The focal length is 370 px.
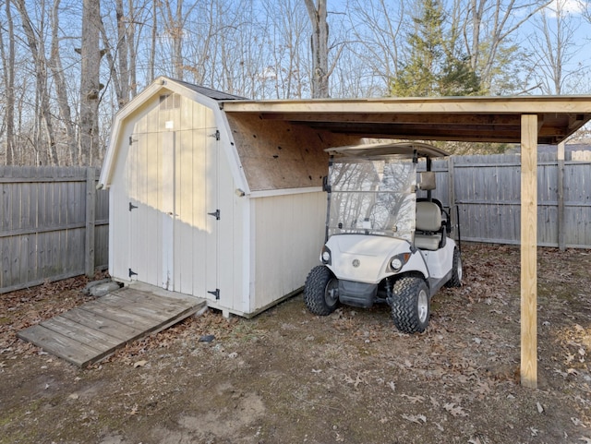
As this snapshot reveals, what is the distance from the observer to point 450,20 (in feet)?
43.5

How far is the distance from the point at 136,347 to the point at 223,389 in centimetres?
122

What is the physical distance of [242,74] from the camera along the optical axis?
51.8 ft

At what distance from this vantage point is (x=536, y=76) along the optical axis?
1523 cm

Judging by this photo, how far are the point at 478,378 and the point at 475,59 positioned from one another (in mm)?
14156

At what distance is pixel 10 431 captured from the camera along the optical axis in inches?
100

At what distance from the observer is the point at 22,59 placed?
10.9 metres

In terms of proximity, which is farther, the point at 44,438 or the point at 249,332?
the point at 249,332

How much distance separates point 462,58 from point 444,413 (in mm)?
12215

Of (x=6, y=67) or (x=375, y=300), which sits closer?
(x=375, y=300)

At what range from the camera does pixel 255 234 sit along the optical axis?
4.39 m

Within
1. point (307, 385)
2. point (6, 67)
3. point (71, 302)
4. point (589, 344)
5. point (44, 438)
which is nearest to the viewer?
point (44, 438)

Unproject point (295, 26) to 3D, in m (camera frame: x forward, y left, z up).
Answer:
(15.61, 0.02, 8.35)

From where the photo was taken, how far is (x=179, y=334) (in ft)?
13.4

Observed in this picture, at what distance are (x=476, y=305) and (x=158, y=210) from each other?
4.51 metres

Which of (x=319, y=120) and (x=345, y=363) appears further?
(x=319, y=120)

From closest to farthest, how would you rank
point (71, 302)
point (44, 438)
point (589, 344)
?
1. point (44, 438)
2. point (589, 344)
3. point (71, 302)

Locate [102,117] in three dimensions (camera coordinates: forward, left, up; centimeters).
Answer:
(1452, 767, 414)

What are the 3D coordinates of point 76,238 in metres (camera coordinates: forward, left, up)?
(6.07, 3.64, -0.28)

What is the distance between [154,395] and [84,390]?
626 millimetres

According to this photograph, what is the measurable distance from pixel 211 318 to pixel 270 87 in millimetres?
13617

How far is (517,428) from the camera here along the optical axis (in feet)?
8.29

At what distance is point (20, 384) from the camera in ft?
10.3
